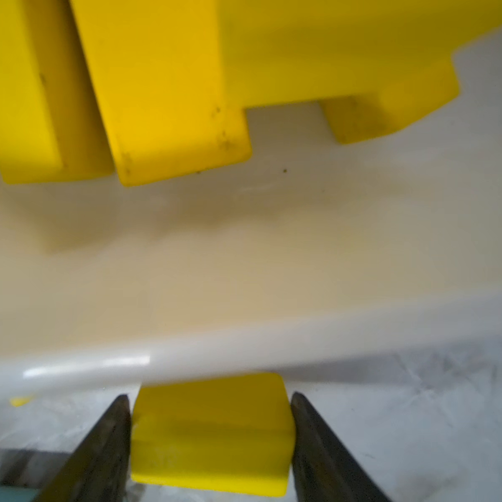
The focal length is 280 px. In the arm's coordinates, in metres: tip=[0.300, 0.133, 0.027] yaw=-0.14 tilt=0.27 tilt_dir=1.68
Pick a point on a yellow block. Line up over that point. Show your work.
Yellow block: pixel (210, 439)
Going straight down, the gripper lands at: (212, 410)
Error right in the picture ~ 0.001 m
Error up in the picture ~ 0.003 m
Picture right, in the arm's axes = (cos(yaw), sin(yaw)) = (cos(-0.14), sin(-0.14)) = (0.990, -0.140)
Picture up, in the arm's axes = (-sin(yaw), cos(yaw)) = (0.140, 0.990)
Move = error right * picture right + error up * picture up = 0.001 * (0.990, -0.140) + 0.003 * (0.140, 0.990) = (0.001, 0.003) m
Target = tip + move = (0.300, 0.133) + (0.001, 0.003) = (0.301, 0.136) m
Distance to move = sqrt(0.001**2 + 0.003**2) = 0.003 m
Lined up to begin with (within 0.02 m)? 0.003 < 0.02, so yes
